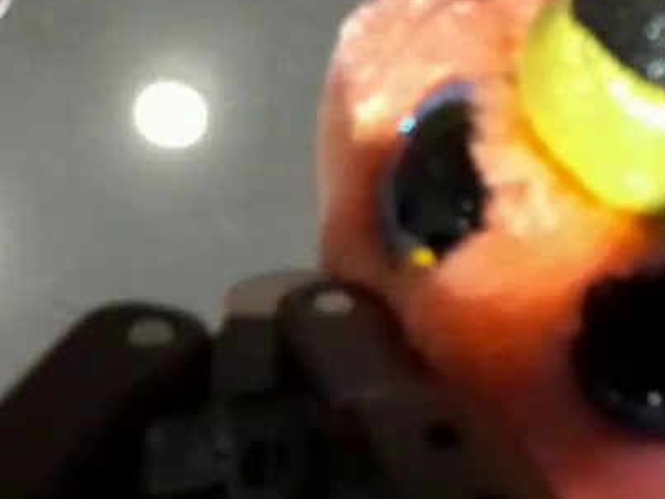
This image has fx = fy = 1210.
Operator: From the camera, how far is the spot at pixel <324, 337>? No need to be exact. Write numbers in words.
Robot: Twelve centimetres
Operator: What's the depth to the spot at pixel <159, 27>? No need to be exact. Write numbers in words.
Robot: Thirty-eight centimetres
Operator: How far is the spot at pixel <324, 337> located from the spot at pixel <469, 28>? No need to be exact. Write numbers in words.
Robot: Four centimetres
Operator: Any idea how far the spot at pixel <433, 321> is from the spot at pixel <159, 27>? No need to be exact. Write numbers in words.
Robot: Twenty-eight centimetres
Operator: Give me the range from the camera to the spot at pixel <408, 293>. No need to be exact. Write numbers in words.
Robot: Thirteen centimetres
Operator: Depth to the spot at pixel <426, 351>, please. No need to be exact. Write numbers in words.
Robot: Thirteen centimetres
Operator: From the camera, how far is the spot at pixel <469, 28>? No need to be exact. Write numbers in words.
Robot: Thirteen centimetres
